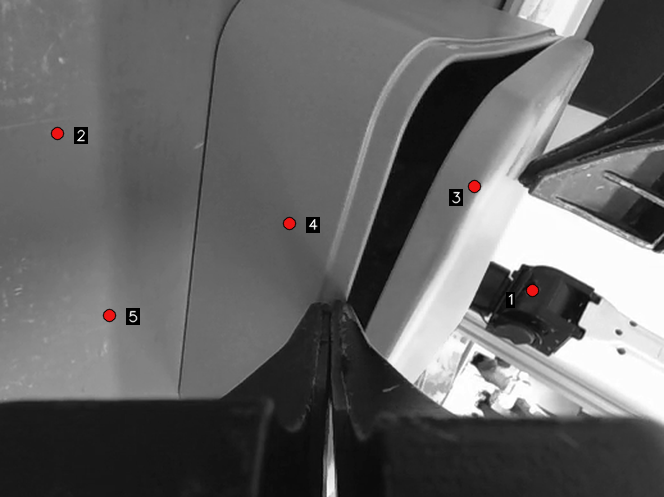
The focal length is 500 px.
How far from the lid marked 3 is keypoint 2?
~9.8 centimeters
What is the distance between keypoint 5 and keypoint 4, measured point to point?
~6.5 centimeters
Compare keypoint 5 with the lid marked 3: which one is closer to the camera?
the lid marked 3
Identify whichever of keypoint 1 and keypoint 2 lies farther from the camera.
keypoint 1
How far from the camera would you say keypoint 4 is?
~14.1 centimeters
